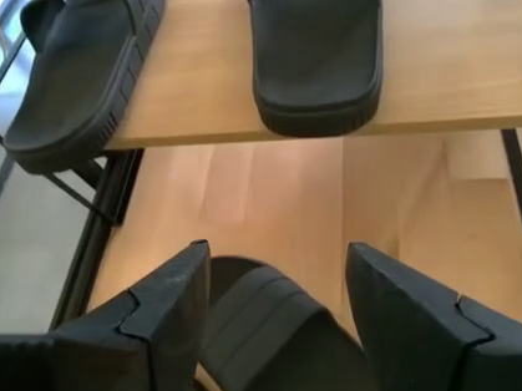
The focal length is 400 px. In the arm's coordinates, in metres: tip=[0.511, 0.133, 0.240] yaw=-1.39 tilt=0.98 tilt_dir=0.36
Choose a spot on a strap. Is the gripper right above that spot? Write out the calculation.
Strap: at (258, 315)
Where the gripper would land: (338, 384)
Offset right in the image ≈ -0.050 m
Offset up in the image ≈ 0.044 m
Image right, in the arm's axes = (cos(yaw), sin(yaw)) = (cos(-1.39), sin(-1.39)) = (0.180, -0.984)
Image up, in the arm's axes = (-sin(yaw), cos(yaw)) = (0.984, 0.180)
Move = offset right × image right + offset up × image up = -0.050 × (0.180, -0.984) + 0.044 × (0.984, 0.180) = (0.034, 0.057) m
New position = tip + move = (0.511, 0.133) + (0.034, 0.057) = (0.545, 0.190) m
Distance to move = √(0.034² + 0.057²) = 0.066 m
Lined up (within 0.02 m)? 0.066 ≥ 0.02, so no
